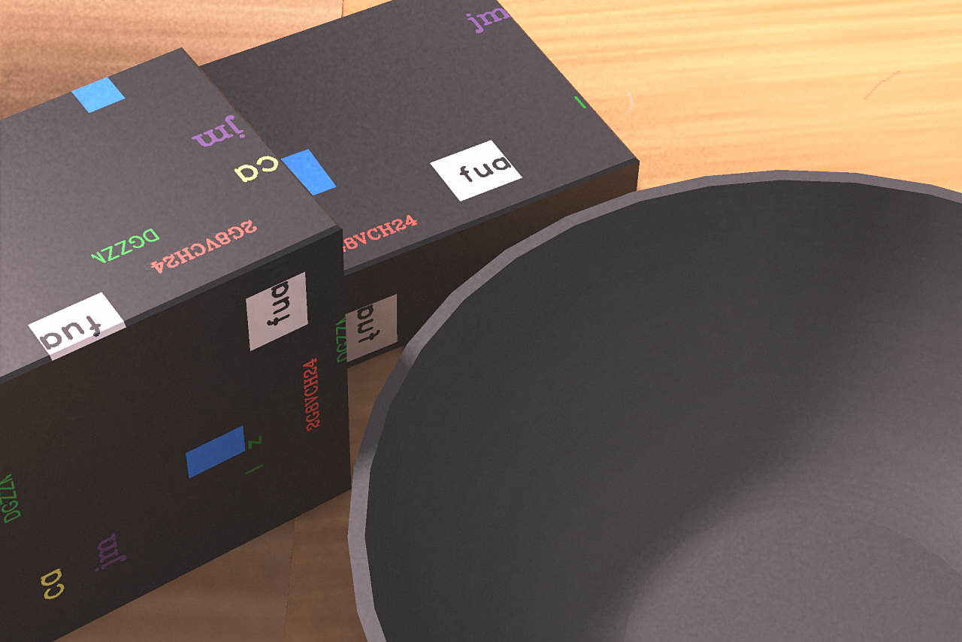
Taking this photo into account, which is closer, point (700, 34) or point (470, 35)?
point (470, 35)

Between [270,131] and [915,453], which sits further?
[270,131]

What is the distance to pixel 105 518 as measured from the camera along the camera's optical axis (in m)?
0.41

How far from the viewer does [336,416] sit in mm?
427

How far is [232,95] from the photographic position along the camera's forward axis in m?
0.48

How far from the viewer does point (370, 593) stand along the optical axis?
370mm

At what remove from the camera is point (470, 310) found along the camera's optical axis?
1.373ft

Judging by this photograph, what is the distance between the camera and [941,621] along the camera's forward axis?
0.42 m

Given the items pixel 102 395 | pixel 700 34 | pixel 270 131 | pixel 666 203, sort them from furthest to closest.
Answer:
pixel 700 34 > pixel 270 131 > pixel 666 203 > pixel 102 395

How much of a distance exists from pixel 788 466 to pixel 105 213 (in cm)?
15.2

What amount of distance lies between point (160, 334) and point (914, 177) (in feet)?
0.70

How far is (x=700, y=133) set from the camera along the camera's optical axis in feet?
1.72

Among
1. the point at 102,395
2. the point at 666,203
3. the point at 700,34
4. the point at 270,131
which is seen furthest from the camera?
the point at 700,34

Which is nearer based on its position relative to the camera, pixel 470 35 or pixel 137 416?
pixel 137 416

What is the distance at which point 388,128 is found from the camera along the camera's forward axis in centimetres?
47.7

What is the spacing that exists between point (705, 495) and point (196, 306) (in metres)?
0.12

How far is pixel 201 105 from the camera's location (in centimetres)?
41.0

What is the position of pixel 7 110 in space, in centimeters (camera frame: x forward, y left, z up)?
(52.3, 11.5, 5.1)

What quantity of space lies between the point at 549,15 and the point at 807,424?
0.499 ft

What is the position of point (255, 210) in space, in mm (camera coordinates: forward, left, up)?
(392, 41, 20)

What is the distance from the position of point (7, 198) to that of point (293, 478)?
0.271 ft

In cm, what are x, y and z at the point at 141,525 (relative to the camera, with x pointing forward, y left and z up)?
(41.3, 6.5, -3.9)

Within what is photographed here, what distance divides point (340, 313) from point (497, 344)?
0.04 metres
